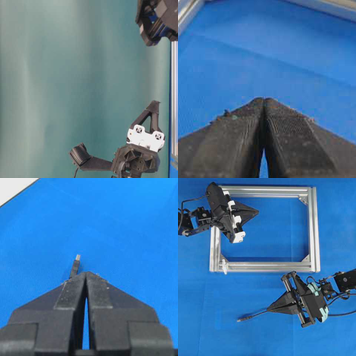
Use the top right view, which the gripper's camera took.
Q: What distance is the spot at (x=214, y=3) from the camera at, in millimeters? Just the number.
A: 343
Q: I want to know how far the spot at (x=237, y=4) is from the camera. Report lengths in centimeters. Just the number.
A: 34.3
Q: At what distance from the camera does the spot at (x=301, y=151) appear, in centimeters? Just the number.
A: 9.3
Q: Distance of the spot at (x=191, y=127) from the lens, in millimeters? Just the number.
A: 268
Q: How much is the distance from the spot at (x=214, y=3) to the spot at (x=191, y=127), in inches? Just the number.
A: 4.4
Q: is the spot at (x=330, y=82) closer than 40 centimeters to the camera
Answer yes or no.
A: Yes.
